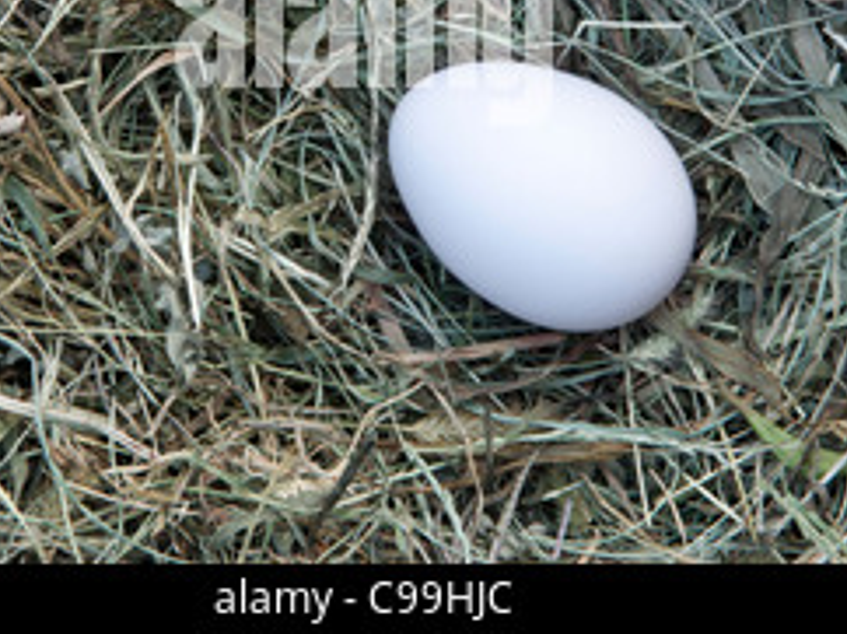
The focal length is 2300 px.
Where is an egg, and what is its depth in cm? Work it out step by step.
Position in the image: (544, 194)
Edge pixels: (400, 103), (680, 278)
Size in the image = √((680 − 400)² + (278 − 103)²) = 330 px
Real size ≈ 5.6 cm
Distance from the camera = focal length × real size ÷ size in the image = 2300 × 5.6 ÷ 330 = 39.0 cm
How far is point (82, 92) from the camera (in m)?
0.41
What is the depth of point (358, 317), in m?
0.41
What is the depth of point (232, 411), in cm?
40.8
